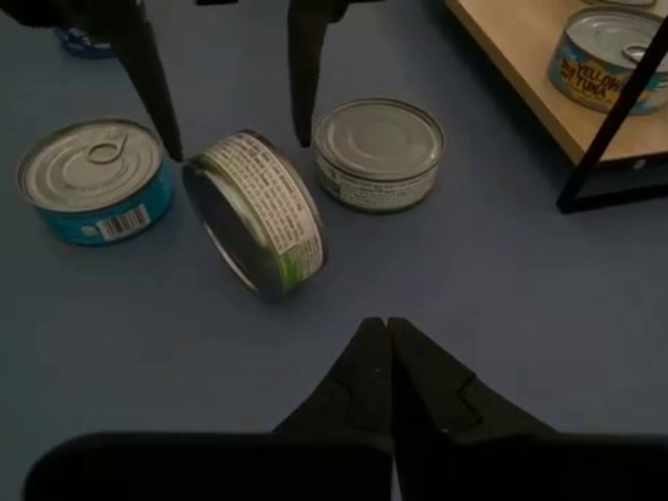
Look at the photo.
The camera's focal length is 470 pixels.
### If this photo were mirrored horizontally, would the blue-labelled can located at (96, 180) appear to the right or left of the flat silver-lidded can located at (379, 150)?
right

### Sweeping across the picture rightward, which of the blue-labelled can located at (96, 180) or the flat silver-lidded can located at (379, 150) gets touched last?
the flat silver-lidded can

